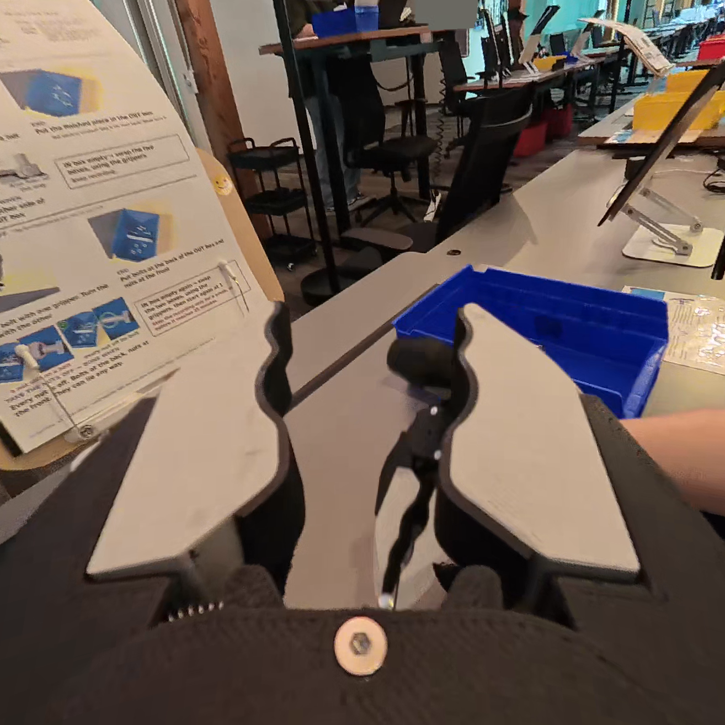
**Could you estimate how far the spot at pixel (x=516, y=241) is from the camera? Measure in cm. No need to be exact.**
Approximately 108 centimeters.

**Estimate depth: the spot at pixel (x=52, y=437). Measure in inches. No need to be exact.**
Approximately 16 inches.

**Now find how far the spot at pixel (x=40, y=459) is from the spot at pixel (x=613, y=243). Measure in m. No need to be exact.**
Approximately 1.12 meters.

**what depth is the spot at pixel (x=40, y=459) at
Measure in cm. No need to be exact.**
Approximately 41 centimeters.

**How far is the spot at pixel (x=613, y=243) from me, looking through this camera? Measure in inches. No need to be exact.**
Approximately 39 inches.

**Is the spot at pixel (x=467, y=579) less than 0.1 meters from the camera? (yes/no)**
Yes.

